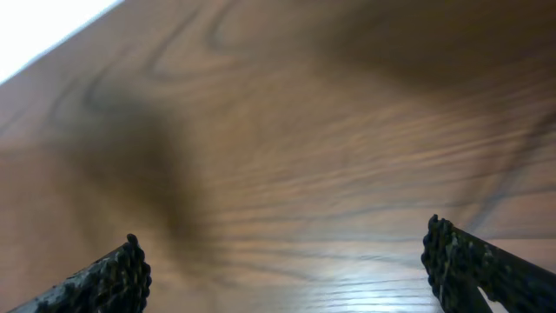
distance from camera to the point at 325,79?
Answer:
Depth: 239 millimetres.
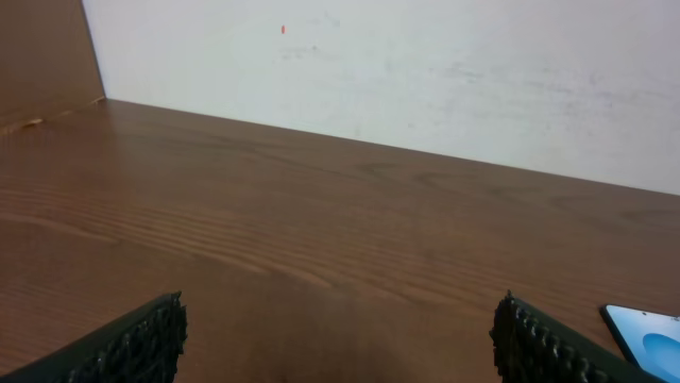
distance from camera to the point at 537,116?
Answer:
Depth: 556 millimetres.
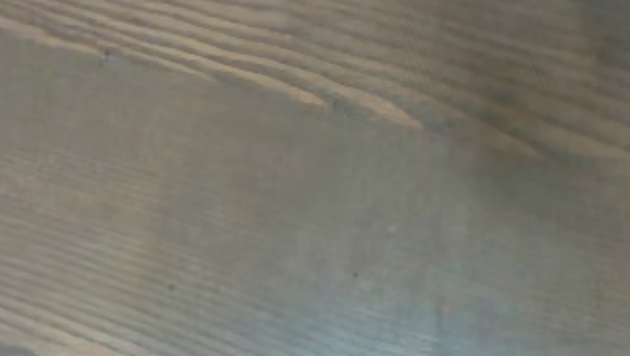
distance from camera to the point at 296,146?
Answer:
Depth: 395 millimetres.
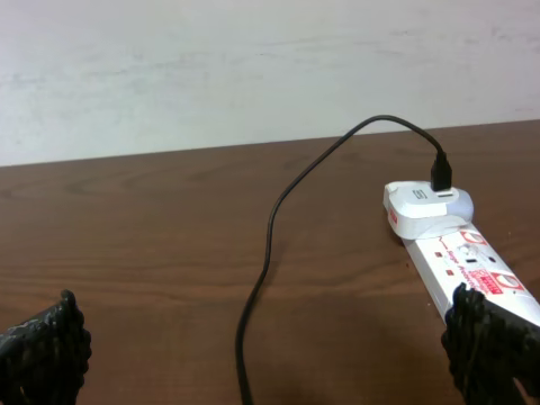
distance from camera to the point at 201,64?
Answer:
Depth: 545 millimetres.
